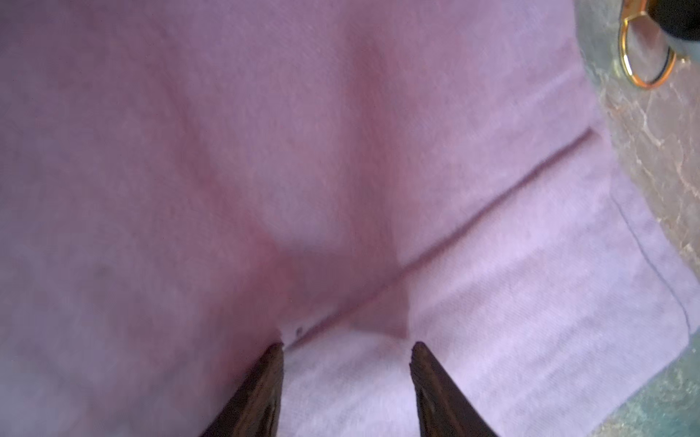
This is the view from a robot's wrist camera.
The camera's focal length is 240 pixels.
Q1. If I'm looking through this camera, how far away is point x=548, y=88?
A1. Roughly 12.7 cm.

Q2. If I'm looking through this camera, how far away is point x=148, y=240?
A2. Roughly 9.0 cm.

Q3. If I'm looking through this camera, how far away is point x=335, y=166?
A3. Roughly 10.5 cm.

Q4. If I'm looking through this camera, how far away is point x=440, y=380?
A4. Roughly 7.3 cm.

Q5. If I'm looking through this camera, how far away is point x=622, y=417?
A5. Roughly 18.6 cm.

